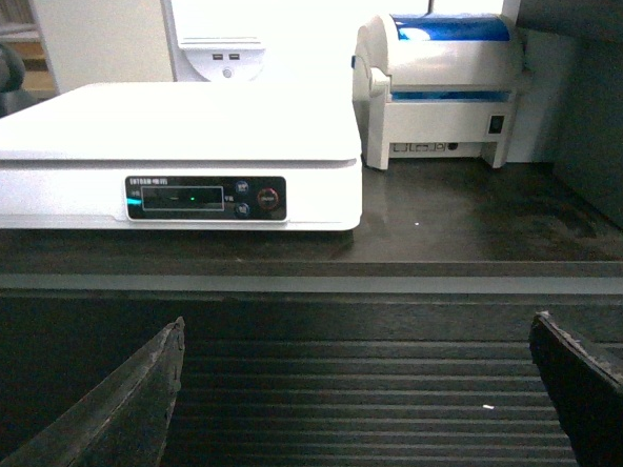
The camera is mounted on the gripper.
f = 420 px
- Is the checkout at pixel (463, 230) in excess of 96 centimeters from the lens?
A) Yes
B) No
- B
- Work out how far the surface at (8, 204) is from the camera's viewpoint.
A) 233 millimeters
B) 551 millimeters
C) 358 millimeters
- C
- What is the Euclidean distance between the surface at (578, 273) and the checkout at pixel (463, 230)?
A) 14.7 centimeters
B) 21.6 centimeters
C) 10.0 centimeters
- C
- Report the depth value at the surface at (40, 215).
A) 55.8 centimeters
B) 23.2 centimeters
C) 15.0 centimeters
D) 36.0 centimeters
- D
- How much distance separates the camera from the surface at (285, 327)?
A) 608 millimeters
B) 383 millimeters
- B
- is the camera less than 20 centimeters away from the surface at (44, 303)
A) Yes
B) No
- B
